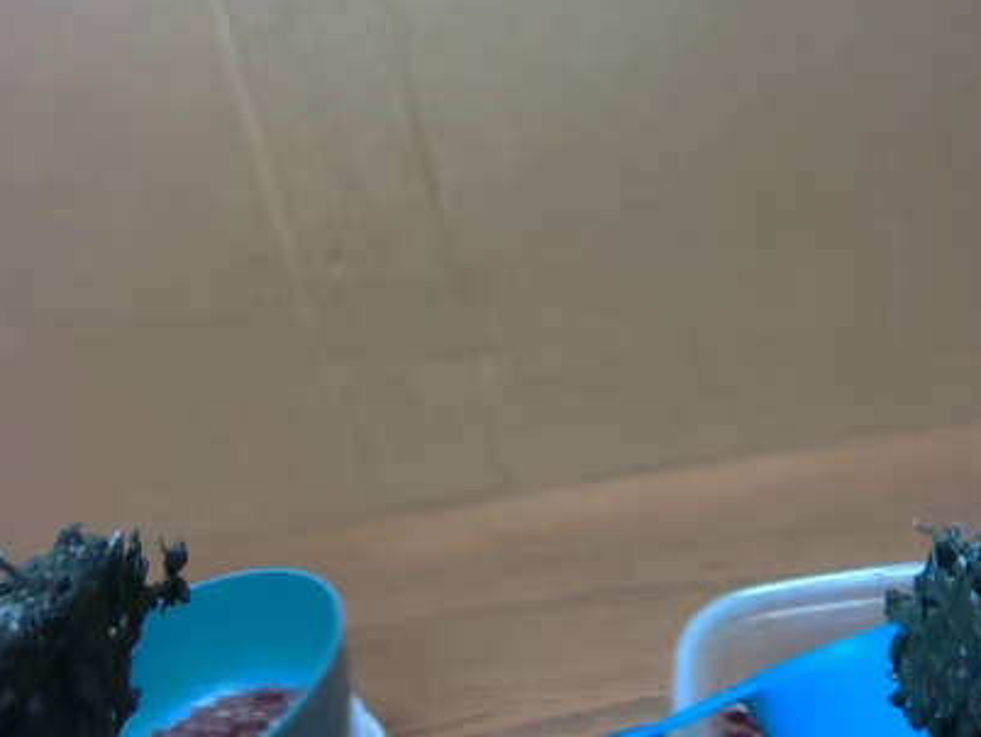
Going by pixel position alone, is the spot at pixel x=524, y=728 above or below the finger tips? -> The spot at pixel x=524, y=728 appears below the finger tips in the camera image.
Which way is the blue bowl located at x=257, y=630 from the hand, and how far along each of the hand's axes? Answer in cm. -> 14.9 cm to the left, 26.4 cm down and 23.2 cm forward.
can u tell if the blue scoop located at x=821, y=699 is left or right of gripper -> For the blue scoop located at x=821, y=699, it's right.
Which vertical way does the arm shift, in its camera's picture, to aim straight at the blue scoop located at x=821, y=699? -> Nudge it down.
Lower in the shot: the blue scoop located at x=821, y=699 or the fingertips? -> The blue scoop located at x=821, y=699 is lower in the shot.
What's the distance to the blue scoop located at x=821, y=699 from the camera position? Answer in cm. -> It's roughly 27.0 cm from the lens.
